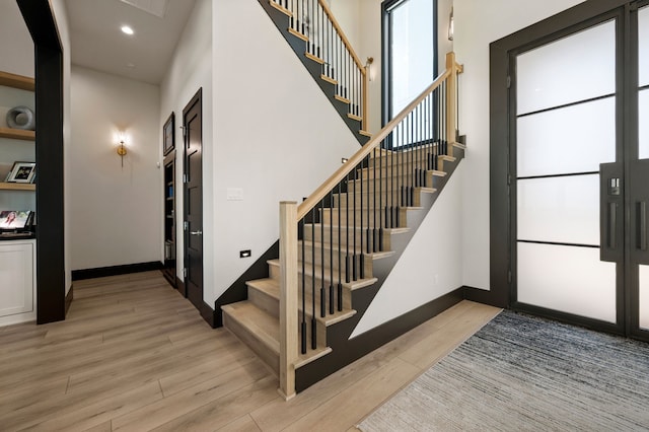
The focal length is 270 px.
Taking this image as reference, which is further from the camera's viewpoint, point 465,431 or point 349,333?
point 349,333

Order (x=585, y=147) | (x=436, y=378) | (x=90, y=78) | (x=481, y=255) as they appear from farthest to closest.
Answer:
(x=90, y=78), (x=481, y=255), (x=585, y=147), (x=436, y=378)

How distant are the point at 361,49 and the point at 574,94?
3922mm

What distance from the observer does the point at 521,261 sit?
3.13m

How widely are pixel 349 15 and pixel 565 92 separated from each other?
13.7ft

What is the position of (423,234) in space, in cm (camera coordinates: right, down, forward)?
(101, 19, 281)

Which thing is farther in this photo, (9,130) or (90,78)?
(90,78)

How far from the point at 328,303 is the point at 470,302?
7.13 ft

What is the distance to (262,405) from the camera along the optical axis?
1680 mm

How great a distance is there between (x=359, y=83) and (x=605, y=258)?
3.82 meters

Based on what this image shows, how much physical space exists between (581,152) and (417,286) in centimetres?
212

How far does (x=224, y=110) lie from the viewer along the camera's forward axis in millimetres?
2793

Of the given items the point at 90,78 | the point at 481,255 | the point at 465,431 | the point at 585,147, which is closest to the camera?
the point at 465,431

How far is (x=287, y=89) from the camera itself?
3.28 meters

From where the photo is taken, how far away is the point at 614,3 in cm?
250

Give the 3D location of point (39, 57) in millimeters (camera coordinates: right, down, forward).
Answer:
(-2938, -1633, 2818)

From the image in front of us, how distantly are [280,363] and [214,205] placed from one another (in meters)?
1.63

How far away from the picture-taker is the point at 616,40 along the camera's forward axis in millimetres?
2529

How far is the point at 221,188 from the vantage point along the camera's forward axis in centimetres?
278

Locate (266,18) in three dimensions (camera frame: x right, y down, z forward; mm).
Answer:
(-662, -2238, 3107)

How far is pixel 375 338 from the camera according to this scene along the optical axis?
7.53 feet

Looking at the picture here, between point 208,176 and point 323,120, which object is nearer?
point 208,176

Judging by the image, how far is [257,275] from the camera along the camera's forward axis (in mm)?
3090
